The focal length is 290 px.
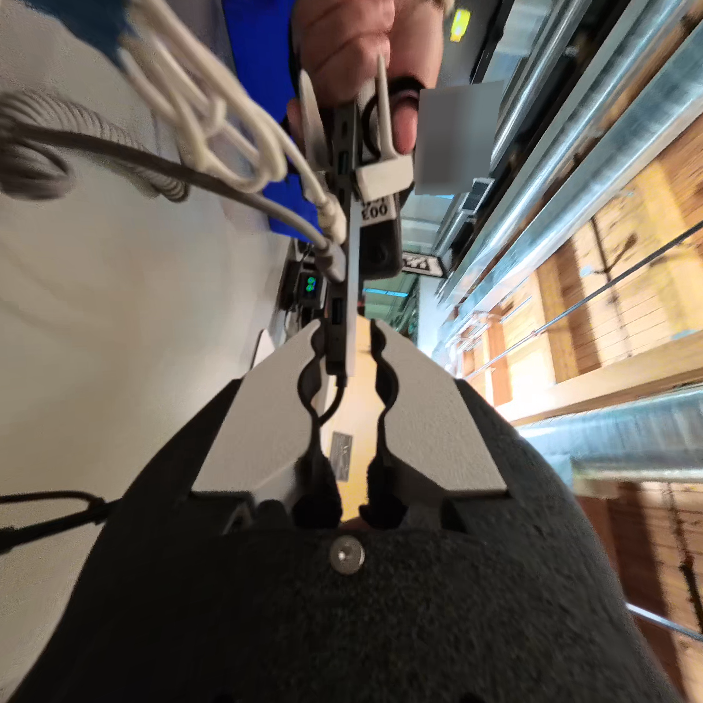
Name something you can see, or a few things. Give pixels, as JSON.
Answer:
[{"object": "white cable plug", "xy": [334, 224]}, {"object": "grey cable plug", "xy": [334, 262]}]

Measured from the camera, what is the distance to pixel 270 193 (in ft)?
1.29

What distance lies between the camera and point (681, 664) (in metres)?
2.05

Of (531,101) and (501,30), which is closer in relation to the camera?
(501,30)

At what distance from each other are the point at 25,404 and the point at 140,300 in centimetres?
8.9

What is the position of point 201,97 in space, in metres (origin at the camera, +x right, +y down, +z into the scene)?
(-0.037, -0.062, 0.072)

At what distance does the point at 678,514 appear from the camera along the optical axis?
2183mm

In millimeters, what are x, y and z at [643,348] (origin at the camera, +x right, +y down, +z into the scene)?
(2560, -27, 2589)

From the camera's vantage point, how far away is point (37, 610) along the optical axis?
154 millimetres

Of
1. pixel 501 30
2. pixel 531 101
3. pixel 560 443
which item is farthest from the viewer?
pixel 531 101

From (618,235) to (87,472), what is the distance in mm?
4189

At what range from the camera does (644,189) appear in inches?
99.79

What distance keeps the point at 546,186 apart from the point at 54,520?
4474mm

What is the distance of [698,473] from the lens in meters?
1.47

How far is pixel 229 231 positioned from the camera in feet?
1.08

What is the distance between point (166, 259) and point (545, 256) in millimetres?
4102

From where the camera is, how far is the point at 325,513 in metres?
0.10

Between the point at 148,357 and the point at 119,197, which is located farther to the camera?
the point at 148,357
